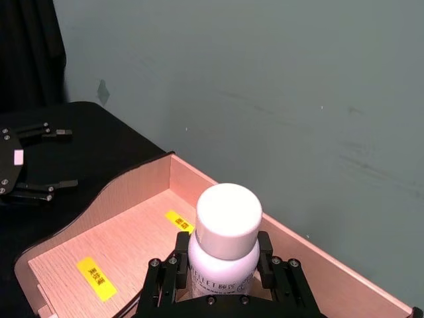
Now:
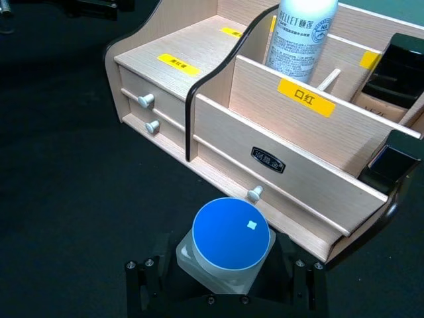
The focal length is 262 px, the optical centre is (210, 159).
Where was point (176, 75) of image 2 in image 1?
[85, 301]
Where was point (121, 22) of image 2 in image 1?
[94, 157]
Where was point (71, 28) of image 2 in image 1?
[40, 164]
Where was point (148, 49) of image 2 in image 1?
[73, 247]
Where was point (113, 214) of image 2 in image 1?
out of view
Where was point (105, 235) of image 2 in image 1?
out of view
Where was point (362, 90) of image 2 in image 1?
out of view
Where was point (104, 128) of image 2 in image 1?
out of view
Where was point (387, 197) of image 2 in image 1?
out of view
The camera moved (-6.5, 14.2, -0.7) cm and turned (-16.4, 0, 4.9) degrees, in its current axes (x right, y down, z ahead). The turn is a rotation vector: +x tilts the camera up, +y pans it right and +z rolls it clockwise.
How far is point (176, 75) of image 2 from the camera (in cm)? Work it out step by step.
In image 1: (85, 301)
Lens distortion: small
Without the rotation = (85, 301) rotated by (16.4, 0, -4.9) degrees = (106, 224)
Parallax in y = 224 - 75 = 149 px
Pixels from centre = 224 - 159 = 65 px
Depth = (focal length · move down - pixels from centre · move ahead) / parallax = (262 · 14.2 - 65 · (-0.7)) / 149 = (3720.4 - (-45.5)) / 149 = 3765.9 / 149 = 25.3 cm
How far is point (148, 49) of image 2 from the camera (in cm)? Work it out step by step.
In image 1: (73, 247)
Lens distortion: small
Without the rotation = (73, 247) rotated by (16.4, 0, -4.9) degrees = (85, 180)
Parallax in y = 180 - 49 = 131 px
Pixels from centre = 180 - 159 = 21 px
Depth = (focal length · move down - pixels from centre · move ahead) / parallax = (262 · 14.2 - 21 · (-0.7)) / 131 = (3720.4 - (-14.7)) / 131 = 3735.1 / 131 = 28.5 cm
